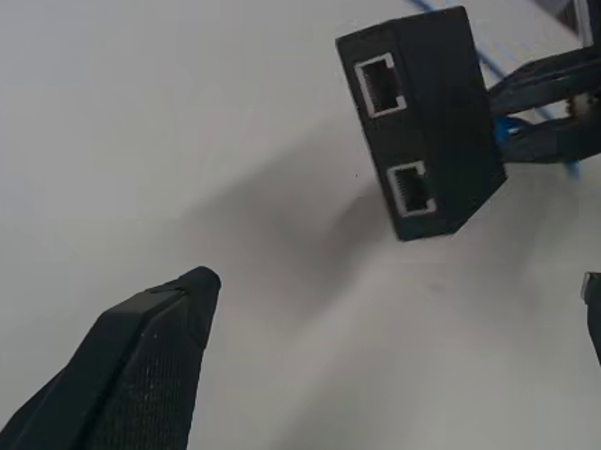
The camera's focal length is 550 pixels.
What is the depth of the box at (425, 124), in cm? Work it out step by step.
Real size: about 5.8 cm
Edges: (398, 18), (454, 232)
Size in pixels = sqrt((454 - 398)^2 + (232 - 18)^2) = 221 px
Distance = focal length * real size / size in pixels = 550 * 5.8 / 221 = 14.4 cm
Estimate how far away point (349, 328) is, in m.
0.19
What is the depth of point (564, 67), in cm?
18.9
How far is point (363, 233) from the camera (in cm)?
22.7
